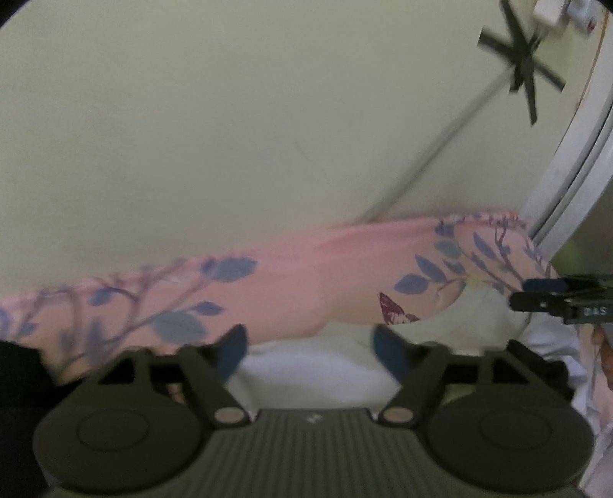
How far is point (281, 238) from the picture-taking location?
311mm

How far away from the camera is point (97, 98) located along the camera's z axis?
12.8 cm

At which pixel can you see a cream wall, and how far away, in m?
[268,134], 0.215 m

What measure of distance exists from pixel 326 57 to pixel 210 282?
0.770 feet

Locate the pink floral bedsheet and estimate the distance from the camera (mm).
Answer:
(307,276), 300 mm

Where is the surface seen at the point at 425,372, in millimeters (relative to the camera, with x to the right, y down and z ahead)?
(34, 33, 76)

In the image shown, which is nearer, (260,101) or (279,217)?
(260,101)

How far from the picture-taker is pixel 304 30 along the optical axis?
0.15 meters

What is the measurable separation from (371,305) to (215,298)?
0.16 metres

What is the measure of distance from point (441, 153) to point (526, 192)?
0.34 meters

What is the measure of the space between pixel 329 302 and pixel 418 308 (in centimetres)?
9.8

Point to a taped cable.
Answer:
(521, 73)

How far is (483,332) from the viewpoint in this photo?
0.28m

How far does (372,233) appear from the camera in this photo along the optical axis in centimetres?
33.8

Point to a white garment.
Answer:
(307,368)

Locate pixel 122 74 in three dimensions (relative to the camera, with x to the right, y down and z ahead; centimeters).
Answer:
(-12.8, -12.6, 12.6)

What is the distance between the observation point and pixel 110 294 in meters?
0.24

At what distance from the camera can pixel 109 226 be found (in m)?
0.21

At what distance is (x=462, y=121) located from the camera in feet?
0.90

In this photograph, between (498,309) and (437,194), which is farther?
(437,194)

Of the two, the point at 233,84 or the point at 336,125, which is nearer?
the point at 233,84
